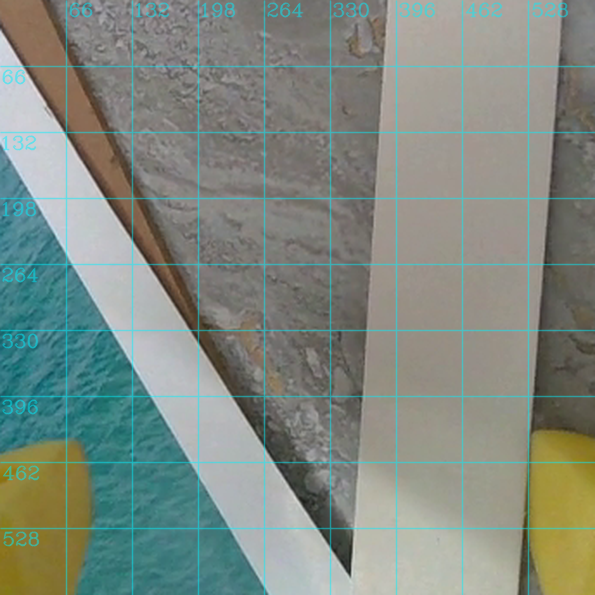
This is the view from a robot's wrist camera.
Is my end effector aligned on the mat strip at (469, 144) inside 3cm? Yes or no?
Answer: no
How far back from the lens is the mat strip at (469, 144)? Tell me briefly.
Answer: 10cm or so.
